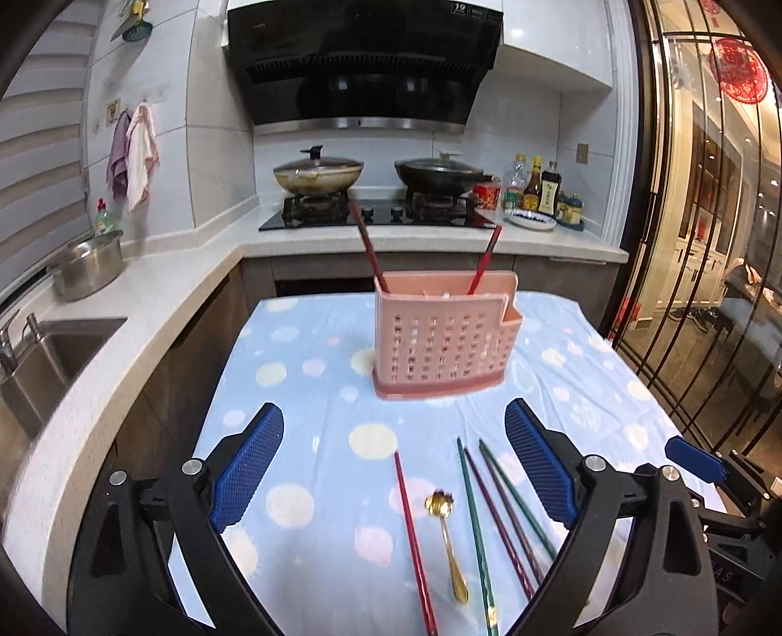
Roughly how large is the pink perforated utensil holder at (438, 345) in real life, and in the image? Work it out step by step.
Actual size ≈ 16.0 cm
Edge pixels: (446, 271), (447, 394)
Apparent size = √((447 − 446)² + (394 − 271)²) = 123 px
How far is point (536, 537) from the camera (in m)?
0.212
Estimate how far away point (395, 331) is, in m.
0.328
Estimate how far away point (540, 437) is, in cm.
8.4
